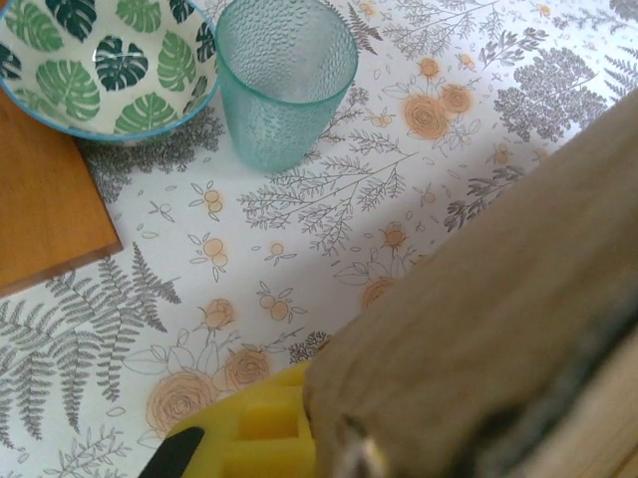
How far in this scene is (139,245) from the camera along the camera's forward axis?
0.250 metres

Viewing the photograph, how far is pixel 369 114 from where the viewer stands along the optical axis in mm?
327

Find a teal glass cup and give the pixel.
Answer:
(285,80)

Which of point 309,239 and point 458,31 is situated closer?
point 309,239

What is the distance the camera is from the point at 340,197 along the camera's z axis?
296 millimetres

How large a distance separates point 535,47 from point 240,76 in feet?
1.085

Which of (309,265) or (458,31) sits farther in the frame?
(458,31)

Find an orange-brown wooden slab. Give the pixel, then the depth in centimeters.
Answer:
(44,199), 22.8 centimeters

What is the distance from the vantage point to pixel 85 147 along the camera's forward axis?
0.855 ft

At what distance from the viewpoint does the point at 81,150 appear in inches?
10.21

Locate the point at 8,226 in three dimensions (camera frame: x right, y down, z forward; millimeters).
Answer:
(-179, -7, 219)

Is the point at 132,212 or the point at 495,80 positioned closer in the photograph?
the point at 132,212

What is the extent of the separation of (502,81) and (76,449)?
1.463 feet

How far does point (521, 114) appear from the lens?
0.371 meters

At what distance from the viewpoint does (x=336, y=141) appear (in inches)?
12.22

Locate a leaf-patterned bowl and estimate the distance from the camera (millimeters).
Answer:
[100,61], 267 millimeters

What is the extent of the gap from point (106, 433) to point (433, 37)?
0.413 meters

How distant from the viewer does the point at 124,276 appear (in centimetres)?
24.2

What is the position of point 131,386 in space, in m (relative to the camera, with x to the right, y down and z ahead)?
(-0.112, 0.086, 0.225)

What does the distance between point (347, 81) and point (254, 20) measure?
6.9cm
